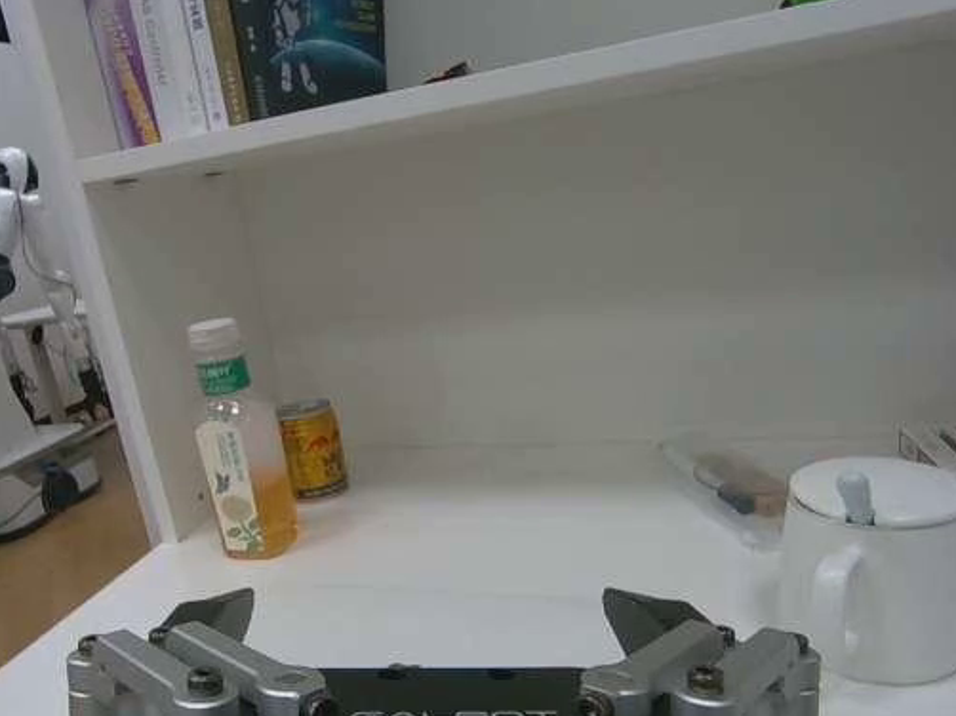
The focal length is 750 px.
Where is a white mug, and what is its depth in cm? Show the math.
Pixel: (876, 587)
Edge pixels: (876, 457), (876, 680)
Apparent span = 680 - 457 = 223 px
Real span ~ 12.0 cm
Depth = focal length * real span / apparent span = 750 * 12.0 / 223 = 40.4 cm
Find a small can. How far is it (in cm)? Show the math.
Pixel: (309, 431)
Edge pixels: (303, 402), (323, 495)
Apparent span = sqrt((323 - 303)**2 + (495 - 402)**2) = 95 px
Real span ~ 9.4 cm
Depth = focal length * real span / apparent span = 750 * 9.4 / 95 = 74.2 cm
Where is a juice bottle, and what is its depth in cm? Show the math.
Pixel: (239, 438)
Edge pixels: (212, 319), (265, 557)
Apparent span = sqrt((265 - 212)**2 + (557 - 319)**2) = 244 px
Real span ~ 20.3 cm
Depth = focal length * real span / apparent span = 750 * 20.3 / 244 = 62.4 cm
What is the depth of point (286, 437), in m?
0.726
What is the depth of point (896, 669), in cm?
38.1
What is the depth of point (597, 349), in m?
0.740
